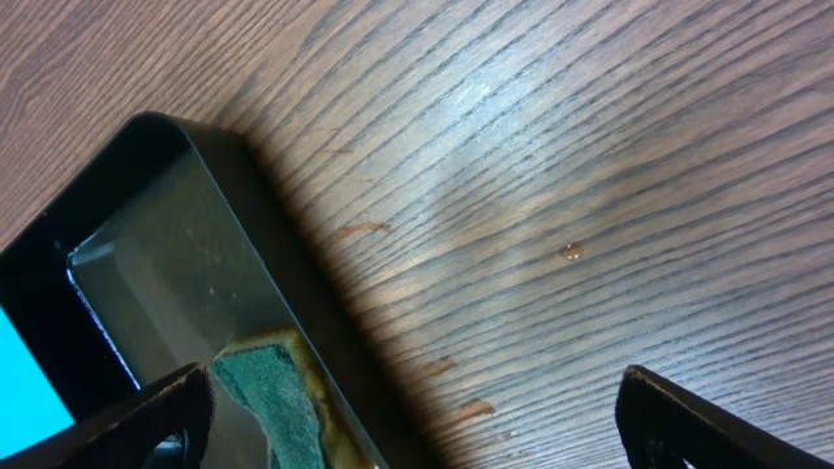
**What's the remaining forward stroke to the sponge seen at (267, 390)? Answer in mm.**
91 mm

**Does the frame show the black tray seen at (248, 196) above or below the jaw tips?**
above

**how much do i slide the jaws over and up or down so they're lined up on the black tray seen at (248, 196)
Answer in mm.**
78 mm to the left / 4 mm up

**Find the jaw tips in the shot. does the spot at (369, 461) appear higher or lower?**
lower

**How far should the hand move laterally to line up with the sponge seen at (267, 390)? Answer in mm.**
75 mm to the left

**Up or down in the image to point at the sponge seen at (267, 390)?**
down

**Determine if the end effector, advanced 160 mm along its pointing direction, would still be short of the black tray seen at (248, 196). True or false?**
false

